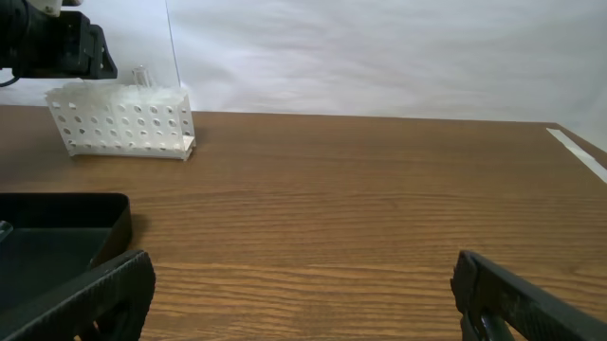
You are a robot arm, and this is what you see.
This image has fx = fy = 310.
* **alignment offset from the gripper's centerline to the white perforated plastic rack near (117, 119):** Left 264 millimeters, then down 64 millimeters
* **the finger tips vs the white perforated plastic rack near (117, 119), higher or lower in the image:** Lower
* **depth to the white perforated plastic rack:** 429 millimeters
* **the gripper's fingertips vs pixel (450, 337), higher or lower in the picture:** Higher
